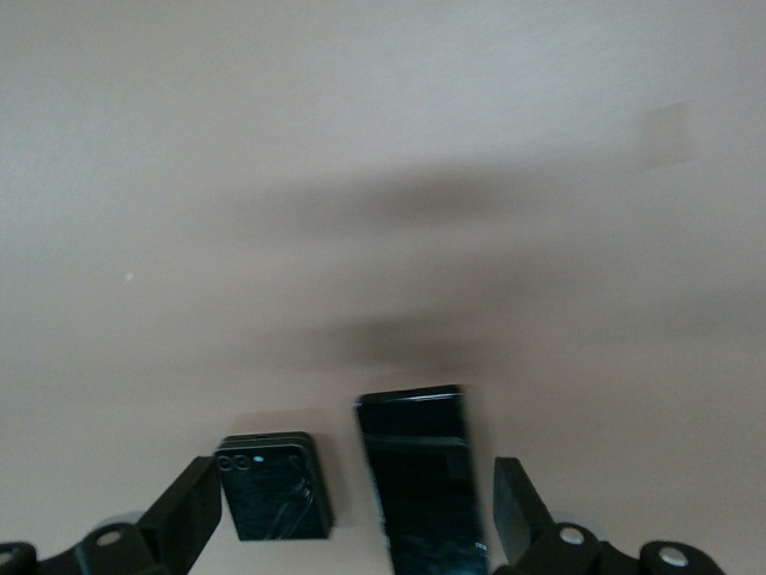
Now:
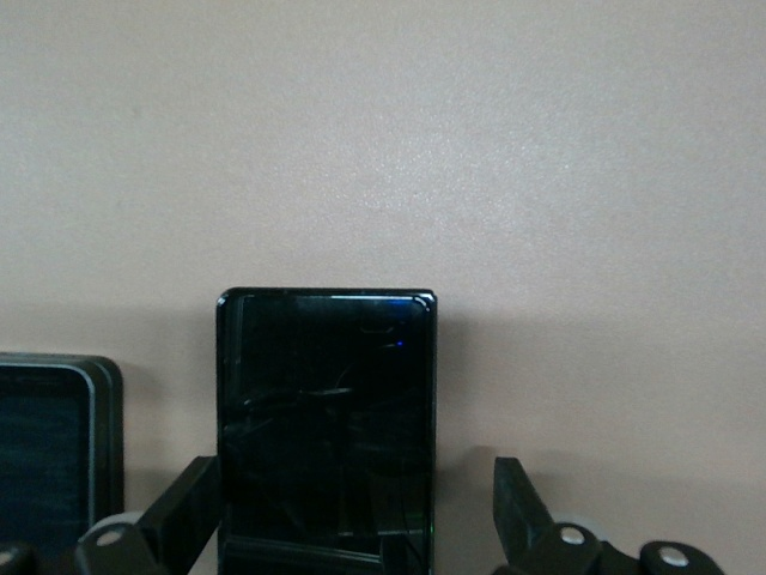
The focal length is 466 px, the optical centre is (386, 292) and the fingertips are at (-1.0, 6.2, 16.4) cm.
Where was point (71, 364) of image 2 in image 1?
[292, 443]
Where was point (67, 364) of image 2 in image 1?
[291, 443]
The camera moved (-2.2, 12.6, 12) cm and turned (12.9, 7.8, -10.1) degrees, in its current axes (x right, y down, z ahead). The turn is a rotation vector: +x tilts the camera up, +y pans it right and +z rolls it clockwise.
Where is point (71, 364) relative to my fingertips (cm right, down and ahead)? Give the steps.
In image 1: (292, 443)
Lens distortion: small
Without the rotation = (292, 443) rotated by (-12.9, -7.8, 10.1) degrees = (170, 551)
Parallax in y = 551 - 364 = 187 px
Pixels from centre = 551 - 292 = 259 px
Depth = (focal length * move down - pixels from centre * move ahead) / parallax = (466 * 12.6 - 259 * 12) / 187 = (5871.6 - 3108) / 187 = 2763.6 / 187 = 14.8 cm
Right of the camera: about -10.2 cm
Down from the camera: about 2.3 cm
From the fingertips = (right, down, depth) - fingertips = (-10.2, 2.3, 14.8) - (-1.0, 6.2, 16.4) = (-9.2, -3.9, -1.6) cm
Between the fingers? no
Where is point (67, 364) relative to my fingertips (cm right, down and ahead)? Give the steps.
In image 1: (291, 443)
Lens distortion: small
Without the rotation = (291, 443) rotated by (-12.9, -7.8, 10.1) degrees = (169, 551)
Parallax in y = 551 - 364 = 187 px
Pixels from centre = 551 - 292 = 259 px
Depth = (focal length * move down - pixels from centre * move ahead) / parallax = (466 * 12.6 - 259 * 12) / 187 = (5871.6 - 3108) / 187 = 2763.6 / 187 = 14.8 cm
Right of the camera: about -10.3 cm
Down from the camera: about 2.3 cm
From the fingertips = (right, down, depth) - fingertips = (-10.3, 2.3, 14.8) - (-1.0, 6.2, 16.4) = (-9.3, -3.9, -1.6) cm
Between the fingers? no
